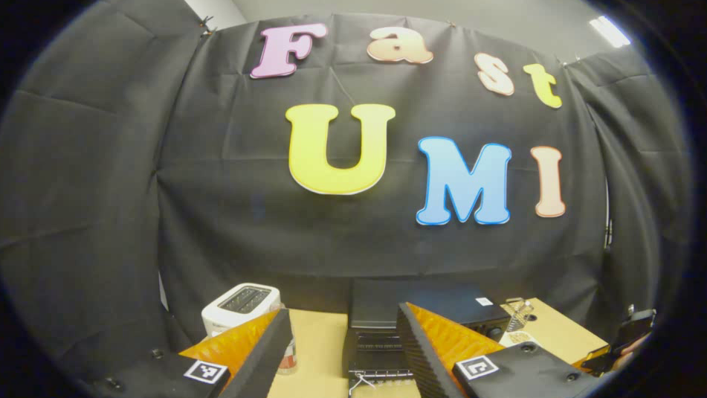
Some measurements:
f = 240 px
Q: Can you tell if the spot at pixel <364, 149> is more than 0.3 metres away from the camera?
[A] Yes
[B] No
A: A
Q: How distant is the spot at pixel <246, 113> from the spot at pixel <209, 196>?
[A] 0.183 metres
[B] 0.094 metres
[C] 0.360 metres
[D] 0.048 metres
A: C
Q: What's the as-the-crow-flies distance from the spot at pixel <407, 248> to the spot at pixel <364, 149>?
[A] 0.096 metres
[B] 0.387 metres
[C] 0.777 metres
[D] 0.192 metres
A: B
